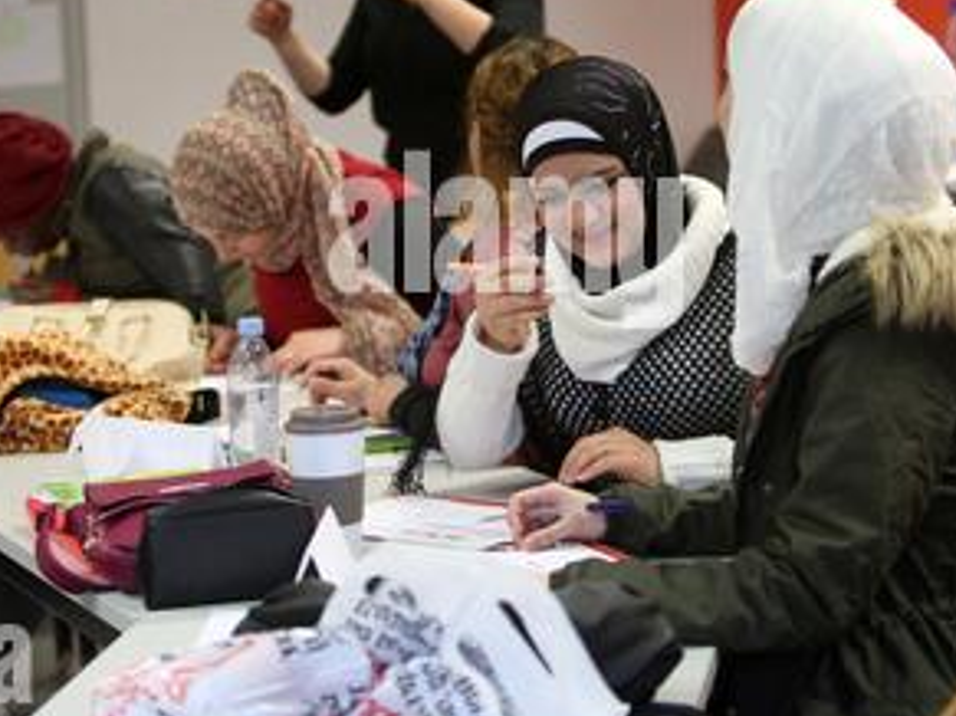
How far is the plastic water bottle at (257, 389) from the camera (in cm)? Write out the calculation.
Opposite edges: (249, 315), (255, 459)
Physical size ≈ 19.7 cm
Size in the image = √((255 − 249)² + (459 − 315)²) = 144 px
Focal length ≈ 2130 px
Depth = focal length × physical size / size in the image = 2130 × 19.7 / 144 = 291.4 cm
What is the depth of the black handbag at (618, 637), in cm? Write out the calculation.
Opposite edges: (569, 582), (644, 705)
Physical size ≈ 12.6 cm
Size in the image = √((644 − 569)² + (705 − 582)²) = 144 px
Depth = focal length × physical size / size in the image = 2130 × 12.6 / 144 = 186.4 cm
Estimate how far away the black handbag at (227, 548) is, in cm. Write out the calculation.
Opposite edges: (139, 555), (311, 539)
Physical size ≈ 18.3 cm
Size in the image = √((311 − 139)² + (555 − 539)²) = 173 px
Depth = focal length × physical size / size in the image = 2130 × 18.3 / 173 = 225.3 cm
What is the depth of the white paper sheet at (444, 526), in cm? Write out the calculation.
Opposite edges: (364, 514), (509, 528)
Physical size ≈ 17.3 cm
Size in the image = √((509 − 364)² + (528 − 514)²) = 146 px
Depth = focal length × physical size / size in the image = 2130 × 17.3 / 146 = 252.4 cm
